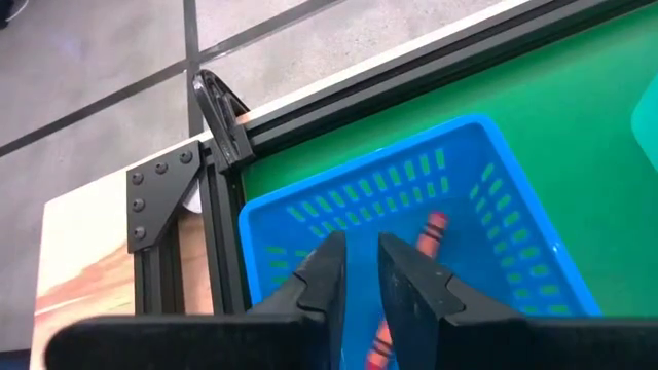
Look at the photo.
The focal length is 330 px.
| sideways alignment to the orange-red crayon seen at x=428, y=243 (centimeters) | right: 3.8 |
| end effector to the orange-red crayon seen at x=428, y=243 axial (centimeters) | 5.1 |
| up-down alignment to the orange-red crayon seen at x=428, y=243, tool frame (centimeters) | down: 2.8 |
